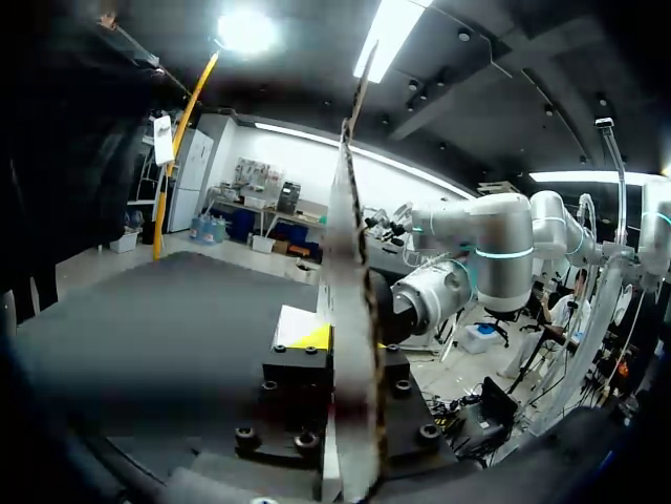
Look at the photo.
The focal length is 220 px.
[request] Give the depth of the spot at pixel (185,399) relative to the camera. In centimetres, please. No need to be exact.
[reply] 17 centimetres
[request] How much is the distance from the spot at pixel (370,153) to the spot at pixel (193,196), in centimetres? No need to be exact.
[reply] 394 centimetres
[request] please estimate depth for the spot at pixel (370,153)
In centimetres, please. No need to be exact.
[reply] 474 centimetres
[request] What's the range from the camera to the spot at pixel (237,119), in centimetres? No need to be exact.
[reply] 414 centimetres
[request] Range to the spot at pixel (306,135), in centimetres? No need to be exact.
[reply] 446 centimetres
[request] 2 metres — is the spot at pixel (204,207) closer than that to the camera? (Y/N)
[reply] N
